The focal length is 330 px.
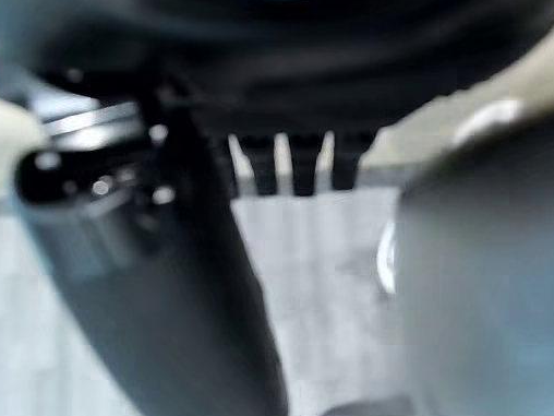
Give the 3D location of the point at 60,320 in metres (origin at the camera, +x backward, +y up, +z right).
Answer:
(-0.696, -0.224, -0.431)

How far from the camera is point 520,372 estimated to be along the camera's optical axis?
0.154 metres

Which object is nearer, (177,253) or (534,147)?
(177,253)

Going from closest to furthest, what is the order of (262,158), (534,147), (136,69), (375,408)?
(136,69) → (262,158) → (534,147) → (375,408)

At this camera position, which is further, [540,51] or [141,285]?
[540,51]

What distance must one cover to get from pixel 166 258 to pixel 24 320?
843 mm

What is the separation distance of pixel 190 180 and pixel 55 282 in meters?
0.031

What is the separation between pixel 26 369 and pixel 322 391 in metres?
0.599

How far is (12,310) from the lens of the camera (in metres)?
0.722

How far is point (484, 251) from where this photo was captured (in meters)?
0.164

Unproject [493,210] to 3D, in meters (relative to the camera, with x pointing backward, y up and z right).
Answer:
(-0.162, -0.001, 0.111)

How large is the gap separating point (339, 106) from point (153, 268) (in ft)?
0.156

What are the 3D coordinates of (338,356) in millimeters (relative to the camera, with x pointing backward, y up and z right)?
(-613, -276, 116)

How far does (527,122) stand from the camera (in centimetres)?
17.5

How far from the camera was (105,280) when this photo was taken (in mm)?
63

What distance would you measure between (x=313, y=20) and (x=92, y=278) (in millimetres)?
58

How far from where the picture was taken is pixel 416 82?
2.28 inches

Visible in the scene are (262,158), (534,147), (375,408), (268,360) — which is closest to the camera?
(268,360)

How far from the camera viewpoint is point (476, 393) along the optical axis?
17.2cm

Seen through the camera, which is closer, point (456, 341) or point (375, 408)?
point (456, 341)

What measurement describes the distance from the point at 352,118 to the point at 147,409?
83 mm

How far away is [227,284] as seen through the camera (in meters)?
0.074

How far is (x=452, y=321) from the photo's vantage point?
0.178 metres
